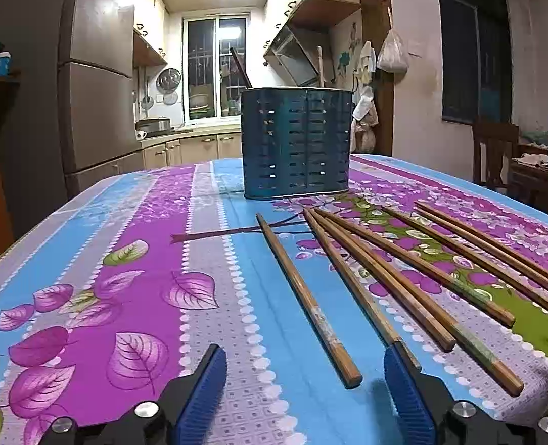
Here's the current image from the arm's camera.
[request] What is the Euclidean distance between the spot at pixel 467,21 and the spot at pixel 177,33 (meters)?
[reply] About 2.996 m.
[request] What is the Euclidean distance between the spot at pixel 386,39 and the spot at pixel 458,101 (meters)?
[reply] About 0.673 m.
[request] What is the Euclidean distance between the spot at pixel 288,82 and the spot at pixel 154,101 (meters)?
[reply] About 1.527 m.
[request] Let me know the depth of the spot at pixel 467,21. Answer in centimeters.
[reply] About 150.5 cm.
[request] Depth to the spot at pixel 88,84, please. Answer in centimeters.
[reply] About 81.0 cm.
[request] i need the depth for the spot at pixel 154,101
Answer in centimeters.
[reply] About 323.7 cm.
